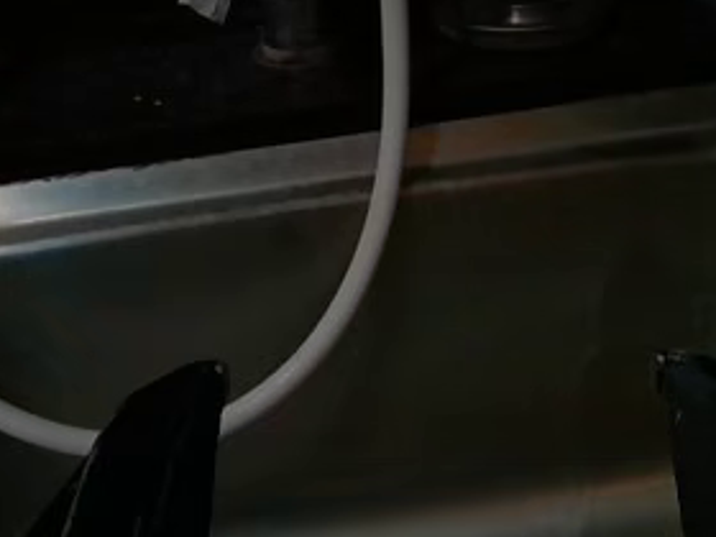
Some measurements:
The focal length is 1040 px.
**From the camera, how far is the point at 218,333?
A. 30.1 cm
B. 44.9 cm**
B

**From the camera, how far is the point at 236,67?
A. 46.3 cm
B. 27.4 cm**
A

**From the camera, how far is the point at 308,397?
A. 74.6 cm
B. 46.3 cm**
B

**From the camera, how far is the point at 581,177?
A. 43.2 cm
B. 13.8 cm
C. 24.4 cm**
A

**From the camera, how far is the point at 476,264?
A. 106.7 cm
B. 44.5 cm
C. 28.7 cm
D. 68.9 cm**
B

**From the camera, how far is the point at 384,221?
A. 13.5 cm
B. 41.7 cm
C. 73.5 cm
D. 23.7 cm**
B

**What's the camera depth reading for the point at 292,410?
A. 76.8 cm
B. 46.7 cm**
B

